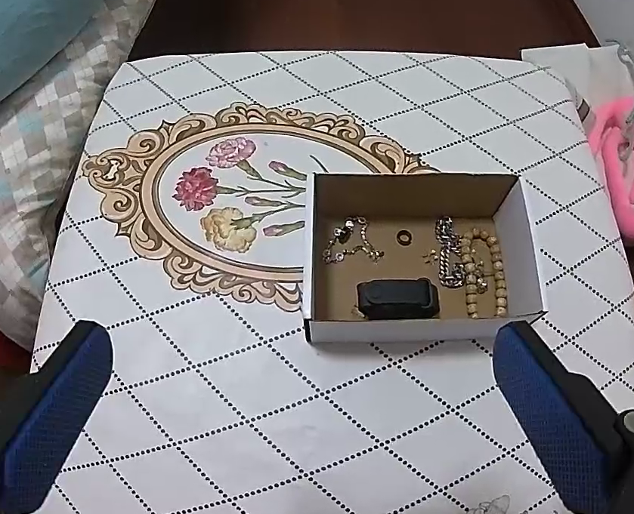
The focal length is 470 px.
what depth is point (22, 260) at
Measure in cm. Roughly 41.1 centimeters.
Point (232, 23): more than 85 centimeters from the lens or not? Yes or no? Yes.
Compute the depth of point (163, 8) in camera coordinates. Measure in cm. Roughly 117.9 centimeters.
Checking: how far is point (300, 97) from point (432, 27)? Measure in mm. Roughly 880 millimeters.
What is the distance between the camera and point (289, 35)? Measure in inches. Roughly 44.3 inches.
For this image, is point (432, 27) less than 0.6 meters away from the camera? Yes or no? No.
